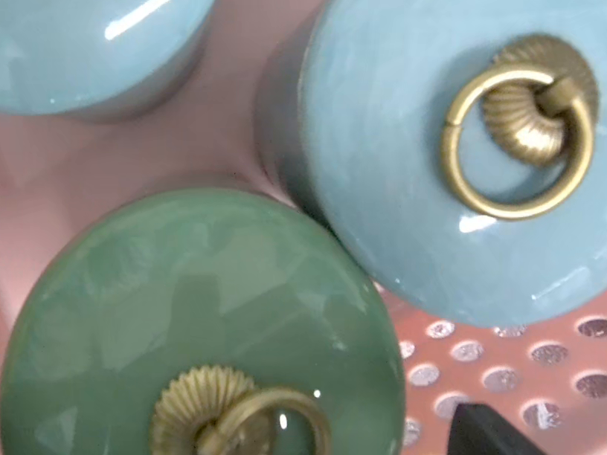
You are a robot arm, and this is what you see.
What's the range from the camera to the dark green canister at (194, 317)? Use centimetres.
9.1 cm
Find the depth of the spot at (140, 330). Use centimetres.
8.9 cm
Work out how far the spot at (442, 239) is from the camera's viewpoint. Use centimetres.
9.8 cm
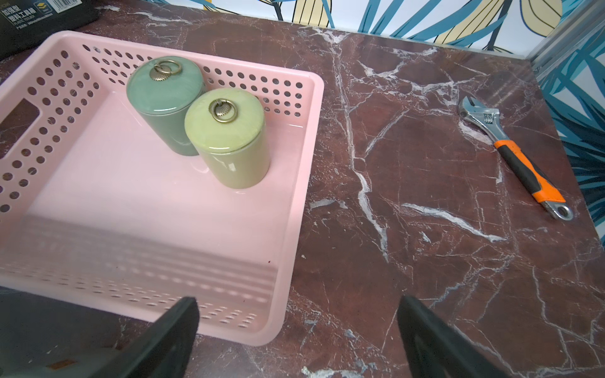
What's the range from the camera to the pink basket at (313, 137)? Use centimetres.
21.6 cm
Find the depth of the orange-handled wrench at (514, 153). Use centimetres.
30.4 cm
Work out how far the spot at (149, 311) is from the camera's viewpoint. Use centimetres.
15.2 cm
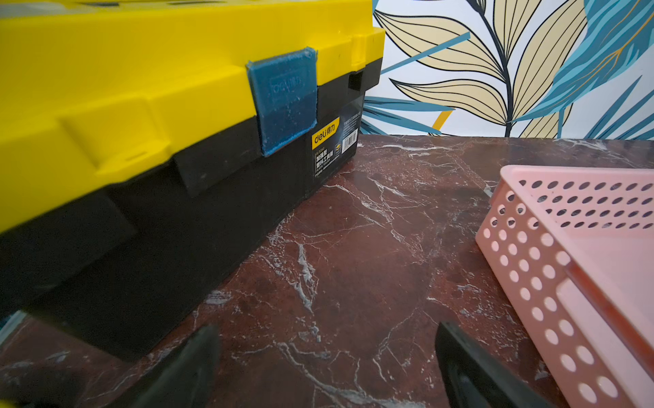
What's the range from the camera to the yellow-and-black toolbox at (142, 106)? Use centimetres.
9.8 cm
Find the depth of the spot at (503, 310). Use centimetres.
19.7 cm
Work out how far the spot at (158, 16) is from the camera's viewpoint. Use centimetres.
9.8 cm
